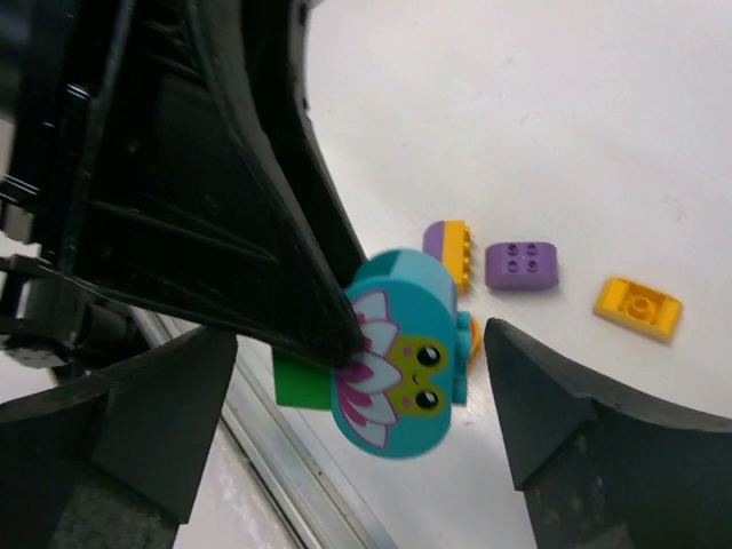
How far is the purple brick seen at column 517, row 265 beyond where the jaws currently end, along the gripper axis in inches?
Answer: About 6.7 inches.
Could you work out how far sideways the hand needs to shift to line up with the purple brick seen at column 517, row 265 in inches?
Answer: Right 4.9 inches.
